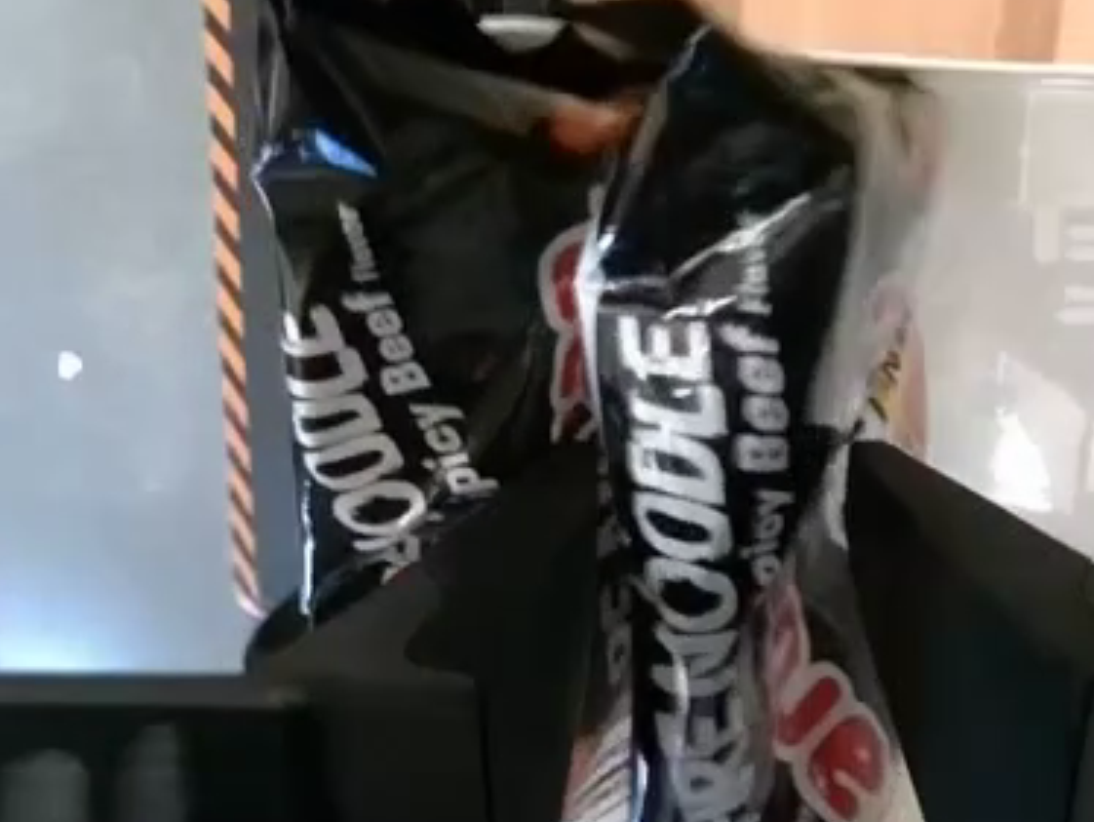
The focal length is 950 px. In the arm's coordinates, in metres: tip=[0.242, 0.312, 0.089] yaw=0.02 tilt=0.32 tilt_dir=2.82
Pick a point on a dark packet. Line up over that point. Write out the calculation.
Dark packet: pixel (715, 463)
Where the gripper would land: (737, 489)
Gap right in the picture: about 0.002 m
Gap up in the picture: about 0.013 m
Picture right, in the arm's axes = (cos(yaw), sin(yaw)) = (cos(0.02), sin(0.02)) = (1.000, 0.020)
Picture up, in the arm's axes = (-sin(yaw), cos(yaw)) = (-0.020, 1.000)
Move = gap right * picture right + gap up * picture up = 0.002 * (1.000, 0.020) + 0.013 * (-0.020, 1.000) = (0.002, 0.013) m
Goal = tip + move = (0.242, 0.312) + (0.002, 0.013) = (0.244, 0.325) m
Length of the move = sqrt(0.002^2 + 0.013^2) = 0.013 m
Already lined up (within 0.02 m)? 0.013 < 0.02, so yes
